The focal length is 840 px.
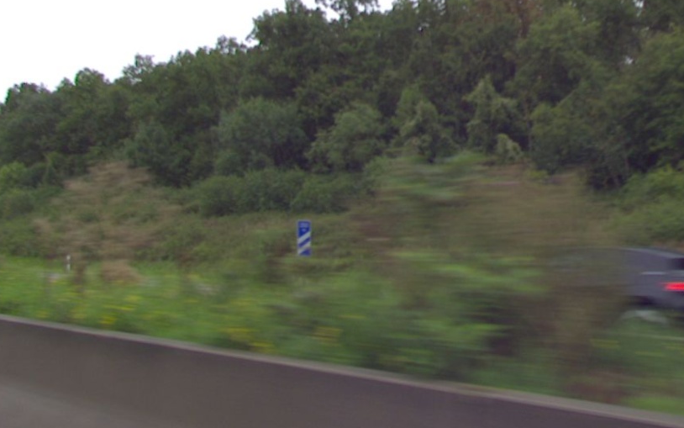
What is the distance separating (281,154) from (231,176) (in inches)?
239

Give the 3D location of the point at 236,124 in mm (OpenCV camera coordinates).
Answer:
(-7063, -5933, 58701)

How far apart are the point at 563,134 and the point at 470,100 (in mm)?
8436

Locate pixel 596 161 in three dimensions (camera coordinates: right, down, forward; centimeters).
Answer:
(1256, -252, 4027)

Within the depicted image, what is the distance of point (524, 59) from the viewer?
50672 millimetres

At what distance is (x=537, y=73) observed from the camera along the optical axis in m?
48.9

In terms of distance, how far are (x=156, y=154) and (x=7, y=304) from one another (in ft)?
217

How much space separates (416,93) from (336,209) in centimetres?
1032

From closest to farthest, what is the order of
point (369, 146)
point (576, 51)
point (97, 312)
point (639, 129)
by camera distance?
point (97, 312), point (639, 129), point (576, 51), point (369, 146)

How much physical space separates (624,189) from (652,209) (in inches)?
212

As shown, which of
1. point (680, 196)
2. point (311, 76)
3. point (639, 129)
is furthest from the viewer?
point (311, 76)

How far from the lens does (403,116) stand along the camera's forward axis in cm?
5135

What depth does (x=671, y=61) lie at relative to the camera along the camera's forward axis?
37.4 meters

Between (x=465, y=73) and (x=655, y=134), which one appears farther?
(x=465, y=73)

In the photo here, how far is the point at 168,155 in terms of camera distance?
73.8 meters

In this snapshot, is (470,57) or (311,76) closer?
(470,57)

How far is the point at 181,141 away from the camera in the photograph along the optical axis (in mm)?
76482

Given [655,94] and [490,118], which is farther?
[490,118]

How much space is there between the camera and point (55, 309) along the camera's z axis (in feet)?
26.3

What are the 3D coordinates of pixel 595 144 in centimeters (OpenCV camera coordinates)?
(1265, -342, 4065)

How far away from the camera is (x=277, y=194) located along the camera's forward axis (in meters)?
49.8

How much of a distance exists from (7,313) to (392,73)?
57064mm

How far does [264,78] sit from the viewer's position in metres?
71.7
